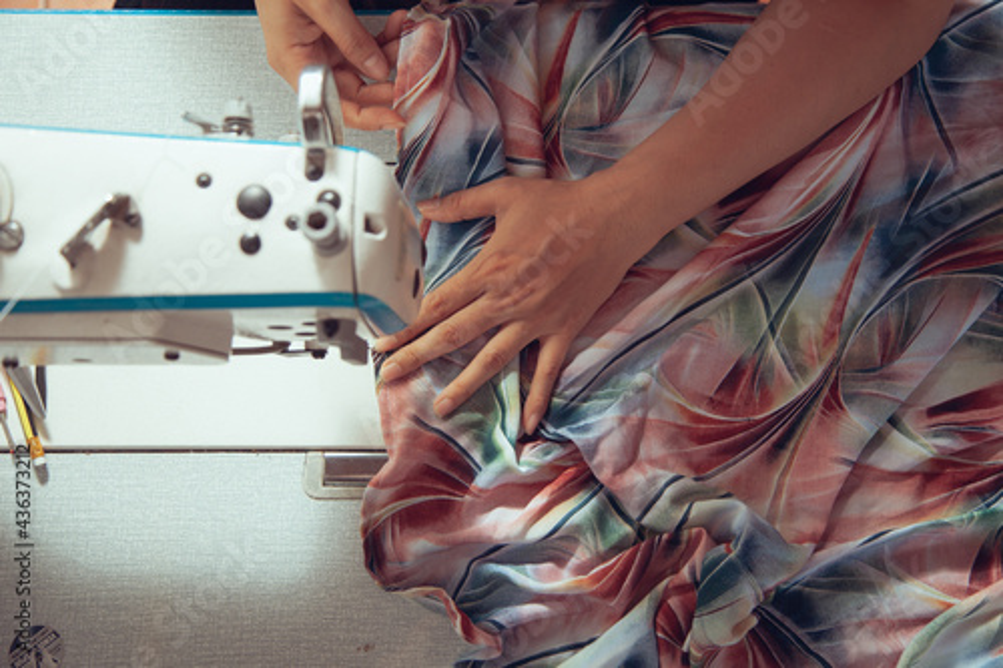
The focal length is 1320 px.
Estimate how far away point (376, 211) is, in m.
0.835
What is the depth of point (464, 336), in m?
1.020
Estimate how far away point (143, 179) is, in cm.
83.7
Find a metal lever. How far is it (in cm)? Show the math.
Pixel: (319, 117)
Opposite edges: (317, 65), (319, 177)
Apparent span = √((319 - 317)² + (177 - 65)²) = 112 px
Actual span ≈ 7.0 cm
Distance from the camera = focal length · actual span / apparent span = 1320 · 7.0 / 112 = 82.5 cm
